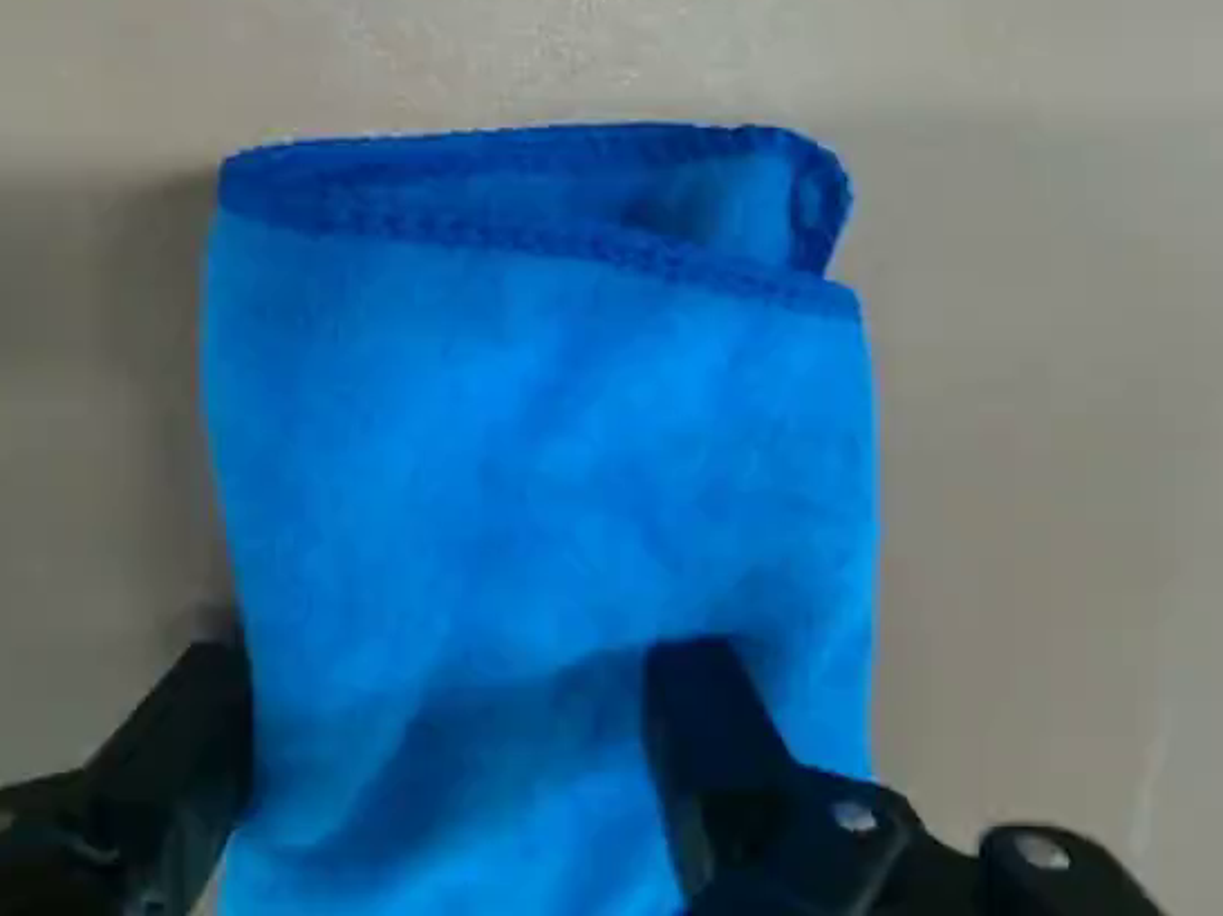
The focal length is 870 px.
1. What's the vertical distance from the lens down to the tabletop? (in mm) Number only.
149
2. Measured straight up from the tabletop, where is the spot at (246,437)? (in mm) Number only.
29
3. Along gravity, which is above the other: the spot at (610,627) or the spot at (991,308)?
spot at (610,627)
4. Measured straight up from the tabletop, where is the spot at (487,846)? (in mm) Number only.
37
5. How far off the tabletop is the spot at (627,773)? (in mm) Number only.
35
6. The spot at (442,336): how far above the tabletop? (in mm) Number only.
31
